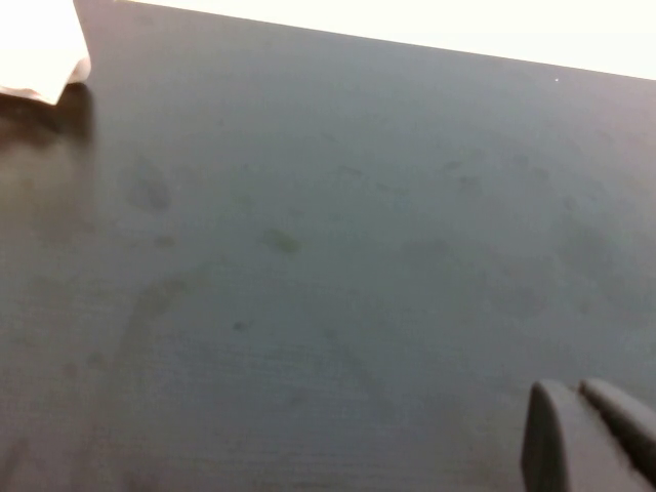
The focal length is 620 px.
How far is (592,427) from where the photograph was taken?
0.096 m

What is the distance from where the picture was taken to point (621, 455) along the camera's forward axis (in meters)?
0.090

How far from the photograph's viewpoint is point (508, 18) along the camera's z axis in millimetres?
491

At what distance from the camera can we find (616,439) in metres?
0.094

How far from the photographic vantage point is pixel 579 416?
0.326 ft

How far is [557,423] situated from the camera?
9.8 centimetres

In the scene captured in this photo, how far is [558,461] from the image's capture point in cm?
9.4

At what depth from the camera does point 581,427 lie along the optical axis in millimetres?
96

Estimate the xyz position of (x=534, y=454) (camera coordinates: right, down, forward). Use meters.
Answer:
(0.037, 0.035, 0.112)

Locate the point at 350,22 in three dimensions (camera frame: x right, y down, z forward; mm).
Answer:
(18, -183, 481)

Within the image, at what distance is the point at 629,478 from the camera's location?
3.32 inches

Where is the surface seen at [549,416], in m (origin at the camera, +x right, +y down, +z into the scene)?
(0.037, 0.026, 0.103)
